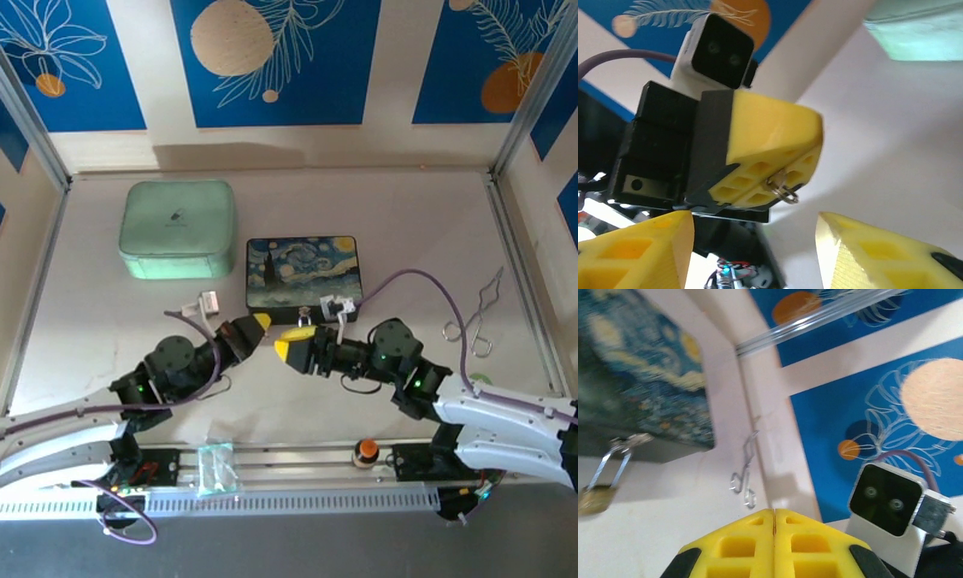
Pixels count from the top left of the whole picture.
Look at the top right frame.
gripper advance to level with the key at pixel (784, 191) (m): 0.031
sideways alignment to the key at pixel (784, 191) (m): right 0.014
